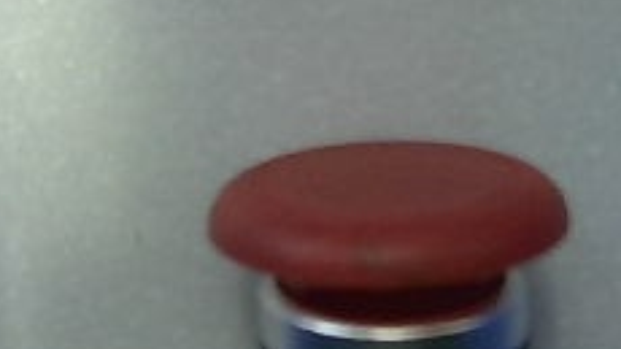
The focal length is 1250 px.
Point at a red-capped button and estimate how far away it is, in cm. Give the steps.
Location: (379, 220)
Edge pixels: (211, 220), (568, 220)
Size in the image = 568 − 211 = 357 px
True size ≈ 3.8 cm
Distance from the camera = focal length × true size / size in the image = 1250 × 3.8 / 357 = 13.3 cm
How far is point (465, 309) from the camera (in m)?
0.128
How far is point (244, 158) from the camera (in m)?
0.157
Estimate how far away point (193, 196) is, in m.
0.157
